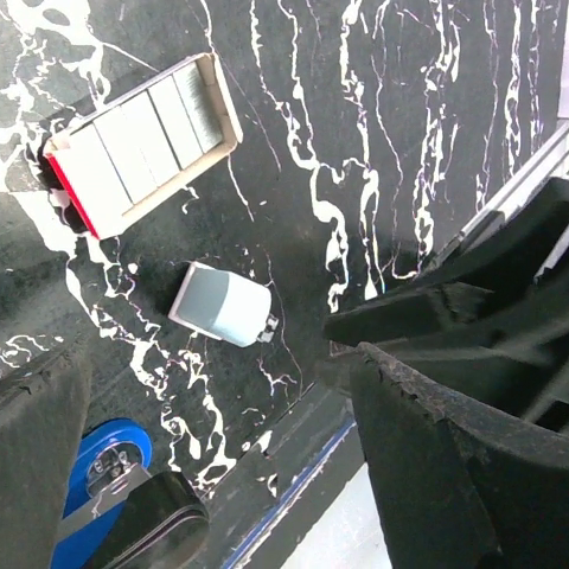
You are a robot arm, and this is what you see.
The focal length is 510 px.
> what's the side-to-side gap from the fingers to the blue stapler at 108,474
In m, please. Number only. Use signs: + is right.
-0.048
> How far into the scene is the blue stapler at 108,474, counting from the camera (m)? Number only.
0.220
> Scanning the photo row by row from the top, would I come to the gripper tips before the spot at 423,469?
yes
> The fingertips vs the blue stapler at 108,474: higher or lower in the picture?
higher
